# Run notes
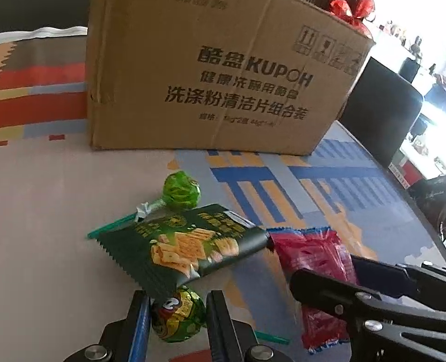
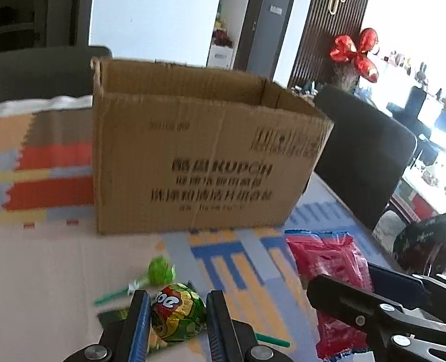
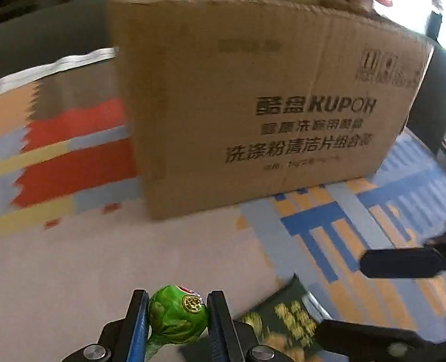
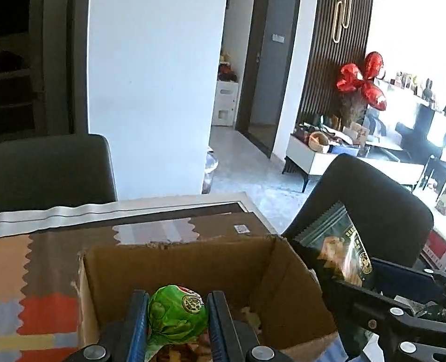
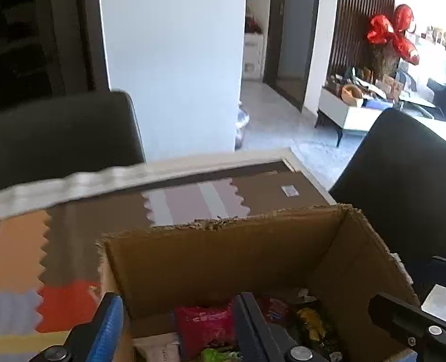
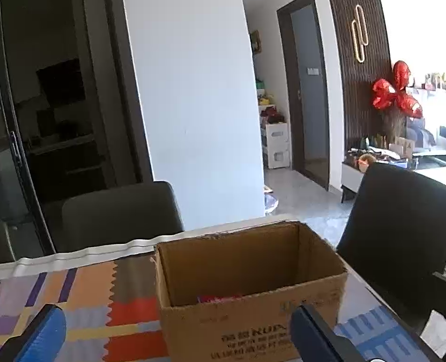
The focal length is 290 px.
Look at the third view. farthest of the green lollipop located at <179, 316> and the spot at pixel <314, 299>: The spot at pixel <314, 299>
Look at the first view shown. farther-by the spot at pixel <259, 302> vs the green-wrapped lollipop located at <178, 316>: 2.2 in
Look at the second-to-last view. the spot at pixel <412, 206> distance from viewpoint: 23.8 in
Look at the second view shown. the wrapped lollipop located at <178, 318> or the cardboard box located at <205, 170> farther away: The cardboard box
